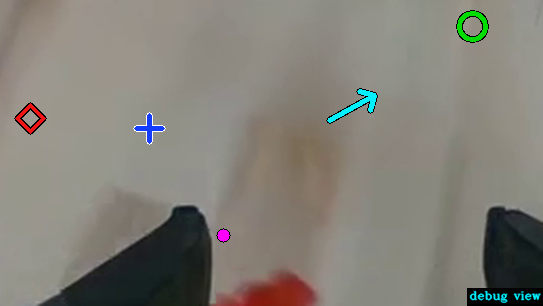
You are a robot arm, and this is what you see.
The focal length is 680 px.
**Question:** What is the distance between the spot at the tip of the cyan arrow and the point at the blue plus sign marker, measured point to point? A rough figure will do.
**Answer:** 0.10 m

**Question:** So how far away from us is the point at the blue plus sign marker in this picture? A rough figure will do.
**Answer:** 0.27 m

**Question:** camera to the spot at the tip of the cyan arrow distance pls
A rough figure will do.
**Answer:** 0.29 m

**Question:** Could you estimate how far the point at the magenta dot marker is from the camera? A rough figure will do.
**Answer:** 0.26 m

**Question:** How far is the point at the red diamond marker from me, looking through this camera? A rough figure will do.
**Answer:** 0.26 m

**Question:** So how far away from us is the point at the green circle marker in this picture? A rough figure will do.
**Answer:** 0.31 m

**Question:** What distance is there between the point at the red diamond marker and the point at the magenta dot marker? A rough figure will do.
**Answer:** 0.09 m

